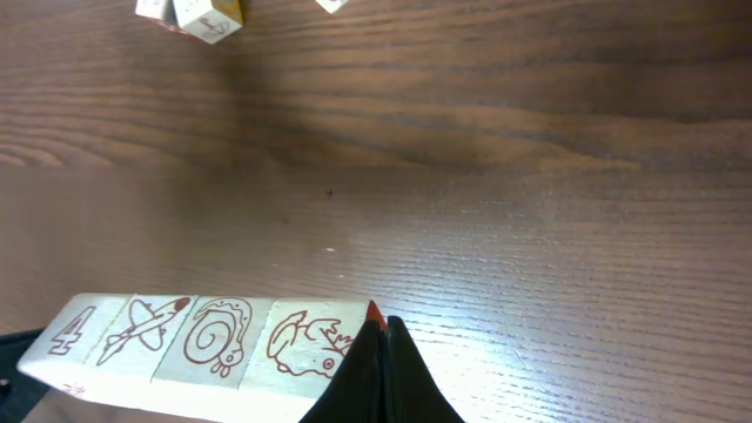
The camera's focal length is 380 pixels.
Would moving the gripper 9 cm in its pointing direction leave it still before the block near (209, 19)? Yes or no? Yes
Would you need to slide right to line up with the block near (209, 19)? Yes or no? No
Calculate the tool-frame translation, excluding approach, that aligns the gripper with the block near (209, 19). Left by 10.8 cm and up by 8.2 cm
